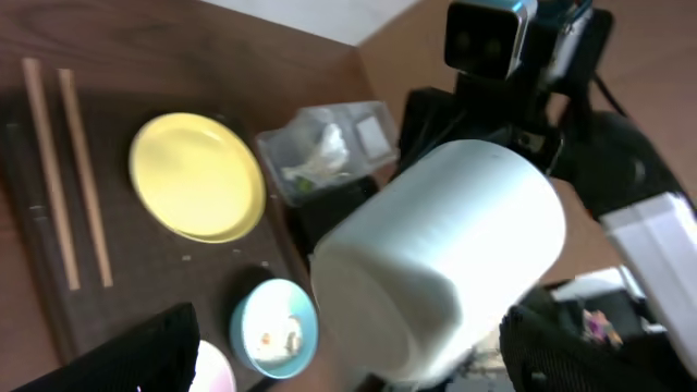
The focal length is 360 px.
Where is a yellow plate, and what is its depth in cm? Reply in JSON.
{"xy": [197, 179], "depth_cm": 48.1}
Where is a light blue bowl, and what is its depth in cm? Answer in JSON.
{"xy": [277, 297], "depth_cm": 48.9}
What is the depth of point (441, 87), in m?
0.957
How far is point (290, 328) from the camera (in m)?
0.495
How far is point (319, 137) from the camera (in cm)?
62.9
